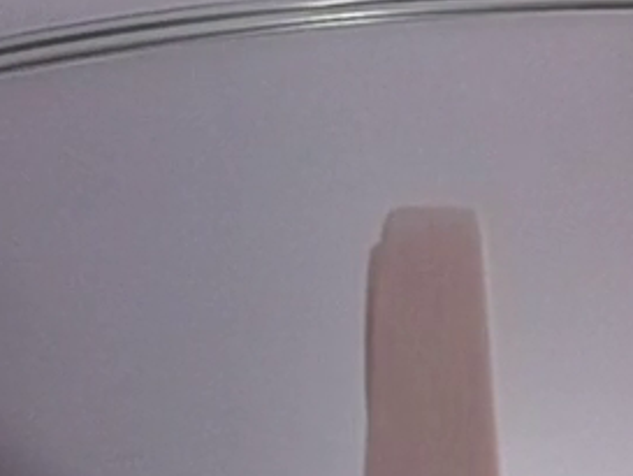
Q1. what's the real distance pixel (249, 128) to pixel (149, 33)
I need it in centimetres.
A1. approximately 14.9 cm

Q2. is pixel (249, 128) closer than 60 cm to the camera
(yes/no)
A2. no

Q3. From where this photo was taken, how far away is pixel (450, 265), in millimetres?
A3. approximately 86 mm

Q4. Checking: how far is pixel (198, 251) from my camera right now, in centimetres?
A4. approximately 79.0 cm

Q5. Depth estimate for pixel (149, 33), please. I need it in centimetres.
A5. approximately 81.1 cm

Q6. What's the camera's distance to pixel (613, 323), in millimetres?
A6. approximately 851 mm

